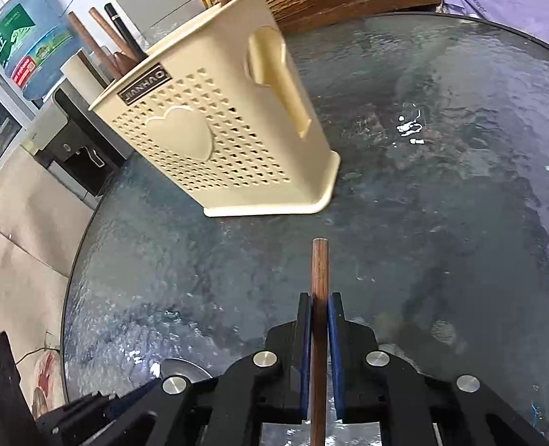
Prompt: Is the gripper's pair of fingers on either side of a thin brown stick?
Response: Yes, it is.

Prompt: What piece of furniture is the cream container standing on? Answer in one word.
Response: Table

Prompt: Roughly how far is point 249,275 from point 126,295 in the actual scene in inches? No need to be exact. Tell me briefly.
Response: Estimated: 7in.

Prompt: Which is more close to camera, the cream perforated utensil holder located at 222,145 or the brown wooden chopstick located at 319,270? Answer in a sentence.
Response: It looks like the brown wooden chopstick is nearer.

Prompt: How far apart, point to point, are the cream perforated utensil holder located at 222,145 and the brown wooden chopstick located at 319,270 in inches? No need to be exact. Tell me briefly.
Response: About 4in.

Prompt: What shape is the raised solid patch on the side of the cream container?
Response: It is shaped like a heart.

